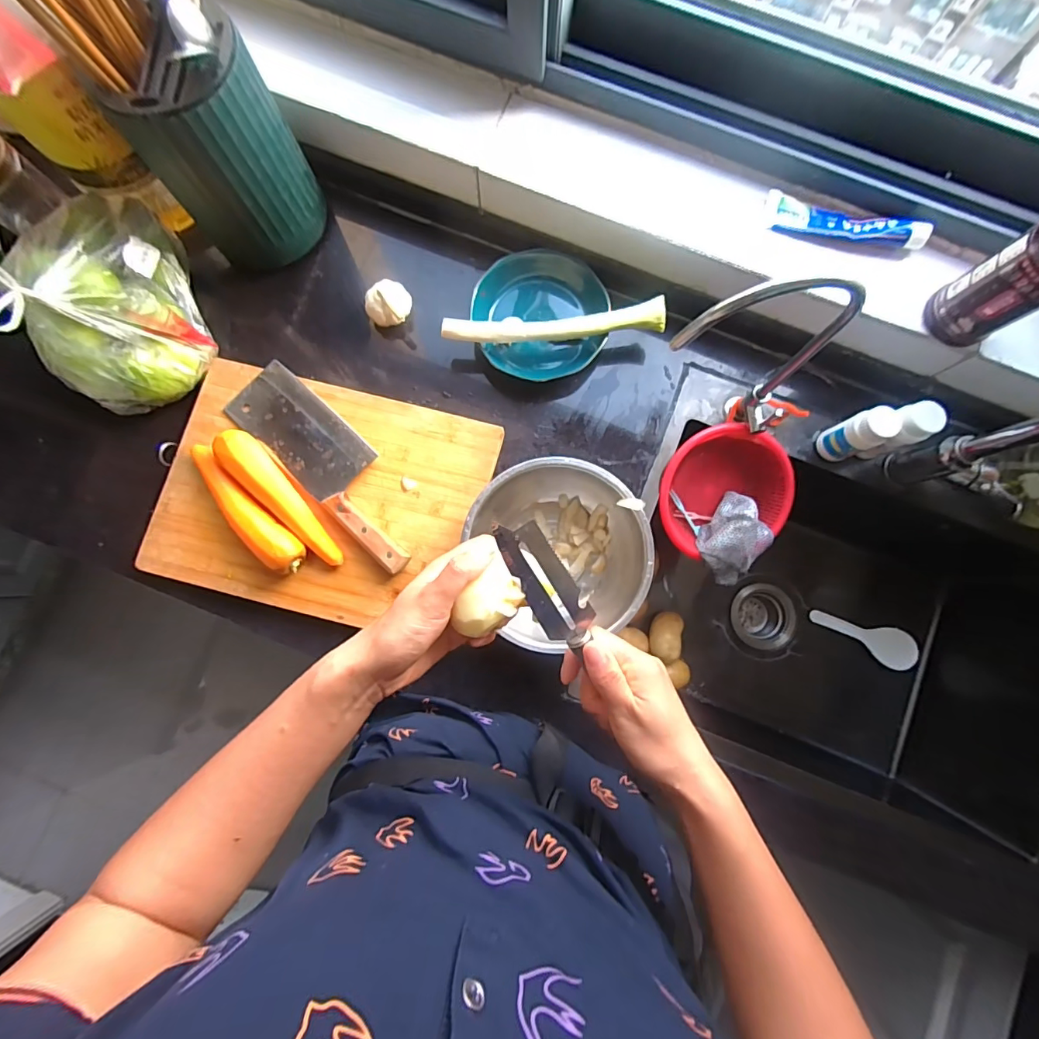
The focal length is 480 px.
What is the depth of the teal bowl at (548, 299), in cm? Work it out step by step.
Edges: (469, 310), (610, 310)
Real size parallel to the image plane ~ 17.6 cm
Size in the image = 610 - 469 = 141 px
Depth = focal length * real size / size in the image = 480 * 17.6 / 141 = 59.9 cm
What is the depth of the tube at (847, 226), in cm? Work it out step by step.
Edges: (766, 208), (928, 242)
Real size parallel to the image plane ~ 18.3 cm
Size in the image = sqrt((928 - 766)**2 + (242 - 208)**2) = 166 px
Depth = focal length * real size / size in the image = 480 * 18.3 / 166 = 52.9 cm
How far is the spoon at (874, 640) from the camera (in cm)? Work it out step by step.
Edges: (812, 609), (912, 669)
Real size parallel to the image plane ~ 18.2 cm
Size in the image = sqrt((912 - 812)**2 + (669 - 609)**2) = 117 px
Depth = focal length * real size / size in the image = 480 * 18.2 / 117 = 74.7 cm
